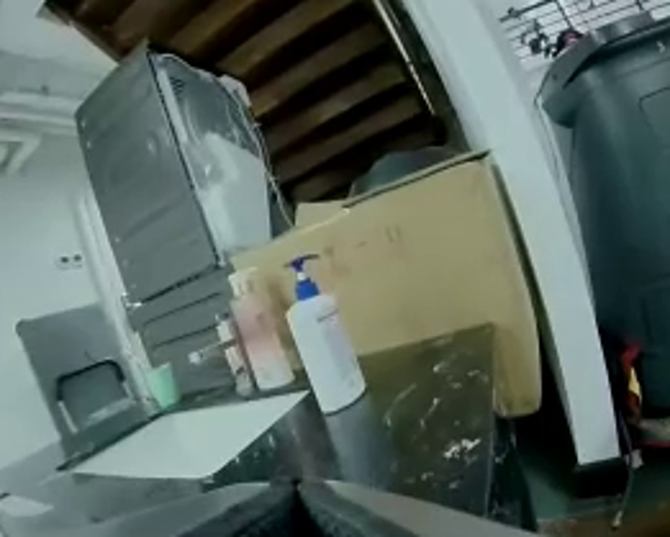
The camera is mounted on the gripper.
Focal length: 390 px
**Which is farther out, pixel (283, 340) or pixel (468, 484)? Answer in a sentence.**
Pixel (283, 340), it's more distant.

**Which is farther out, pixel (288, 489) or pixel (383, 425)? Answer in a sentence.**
Pixel (383, 425), it's more distant.

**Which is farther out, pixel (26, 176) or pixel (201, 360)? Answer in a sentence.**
Pixel (26, 176), it's more distant.

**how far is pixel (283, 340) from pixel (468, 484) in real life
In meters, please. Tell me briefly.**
Around 0.57 m, point to point.

